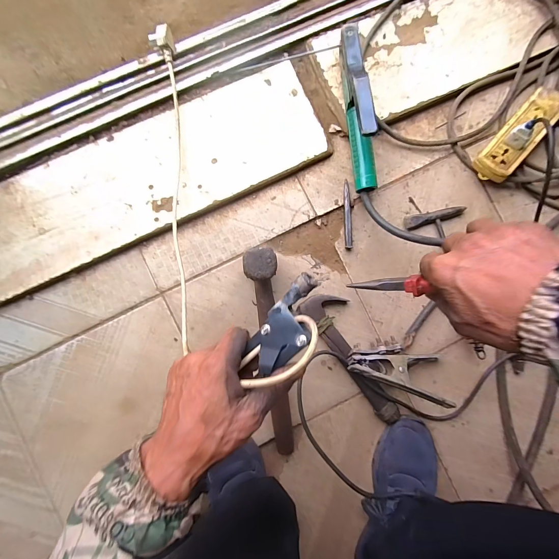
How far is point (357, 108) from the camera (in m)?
0.468
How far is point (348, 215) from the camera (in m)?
0.510
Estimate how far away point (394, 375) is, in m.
0.451
